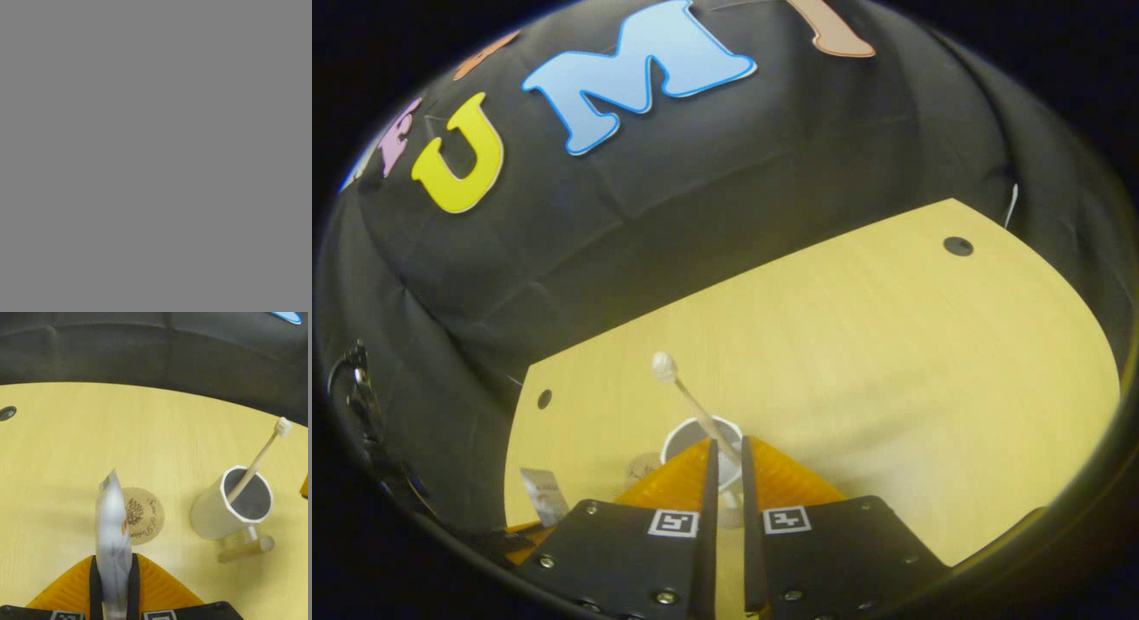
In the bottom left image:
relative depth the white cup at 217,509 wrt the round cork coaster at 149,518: -2.1 inches
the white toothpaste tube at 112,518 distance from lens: 5.0 inches
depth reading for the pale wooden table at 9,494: 9.9 inches
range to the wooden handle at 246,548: 7.9 inches
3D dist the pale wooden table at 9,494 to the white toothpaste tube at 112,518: 9.3 inches
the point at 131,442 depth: 14.5 inches
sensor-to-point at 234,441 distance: 17.0 inches
